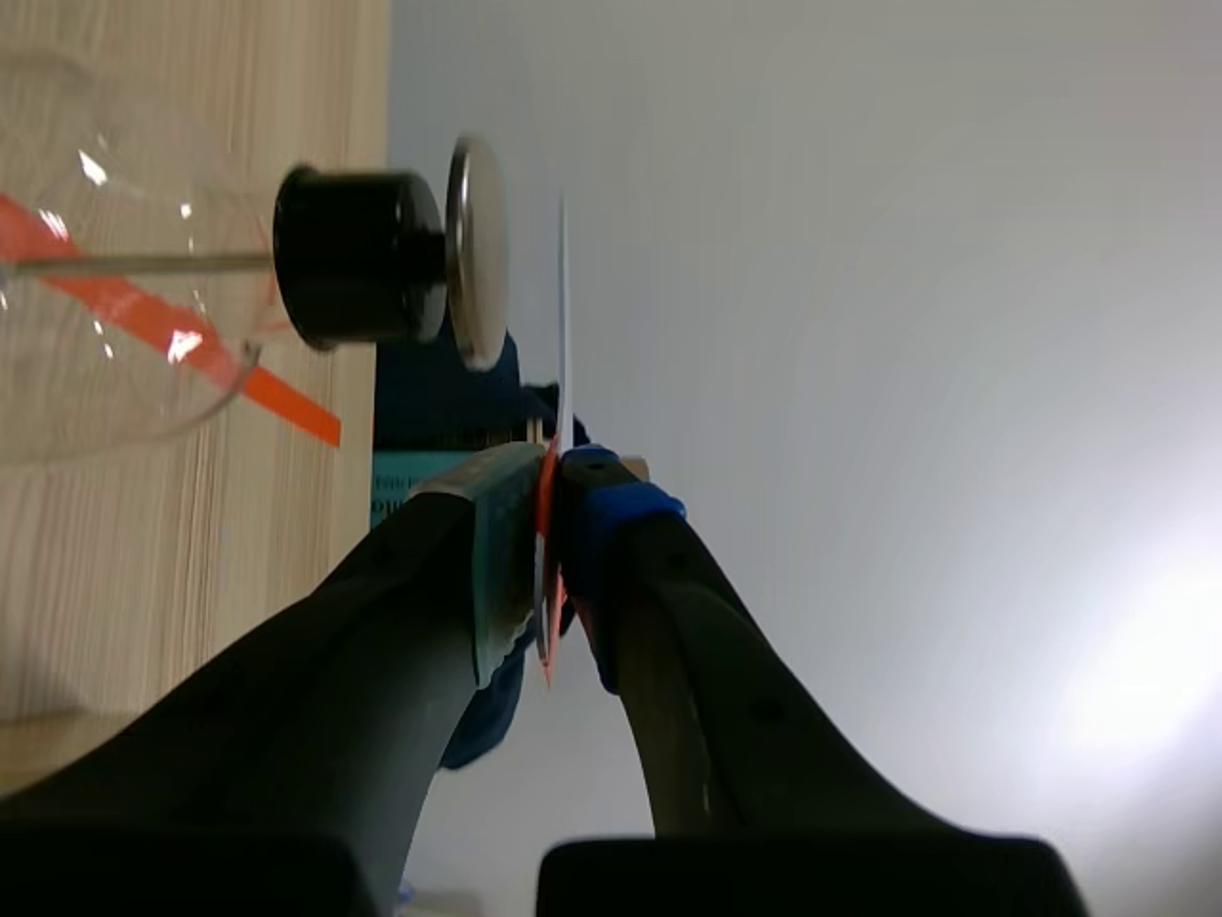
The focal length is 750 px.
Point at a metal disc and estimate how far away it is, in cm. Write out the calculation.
Location: (478, 253)
Endpoints: (477, 136), (477, 369)
Apparent size = 369 - 136 = 233 px
Real size ≈ 5.0 cm
Depth = focal length · real size / apparent size = 750 · 5.0 / 233 = 16.1 cm
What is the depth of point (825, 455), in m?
1.161
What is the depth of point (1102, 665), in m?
1.434
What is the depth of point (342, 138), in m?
0.507
